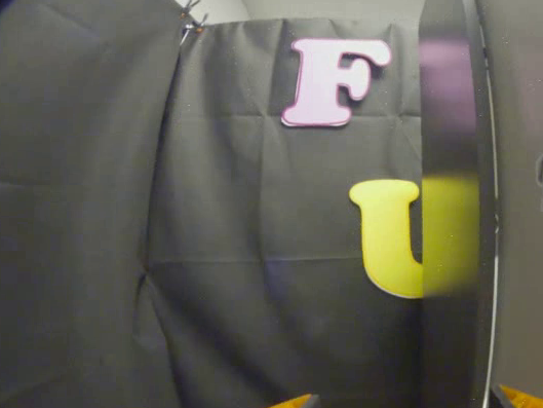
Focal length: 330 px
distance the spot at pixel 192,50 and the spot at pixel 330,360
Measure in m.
1.054 metres
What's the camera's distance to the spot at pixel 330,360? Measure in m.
0.696 metres
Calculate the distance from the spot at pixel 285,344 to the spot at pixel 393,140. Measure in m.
0.633 metres
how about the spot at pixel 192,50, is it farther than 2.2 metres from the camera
Nope
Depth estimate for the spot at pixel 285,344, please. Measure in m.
0.715 metres
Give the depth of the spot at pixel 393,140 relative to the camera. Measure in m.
0.781 metres
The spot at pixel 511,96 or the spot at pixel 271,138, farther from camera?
The spot at pixel 271,138
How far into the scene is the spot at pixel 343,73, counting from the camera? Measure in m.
0.838 metres
